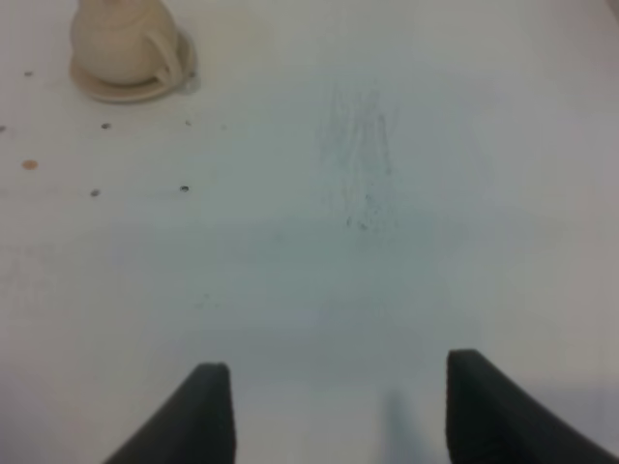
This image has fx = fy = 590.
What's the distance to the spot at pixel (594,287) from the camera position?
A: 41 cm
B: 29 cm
A
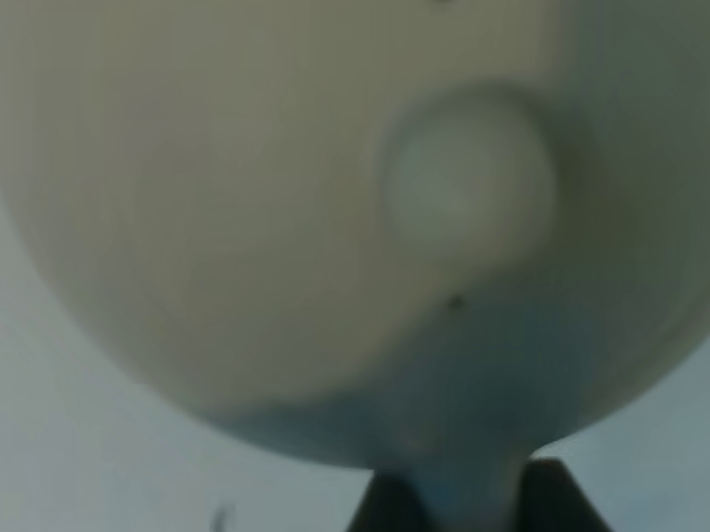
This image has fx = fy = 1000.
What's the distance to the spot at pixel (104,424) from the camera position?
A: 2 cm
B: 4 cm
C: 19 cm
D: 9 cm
C
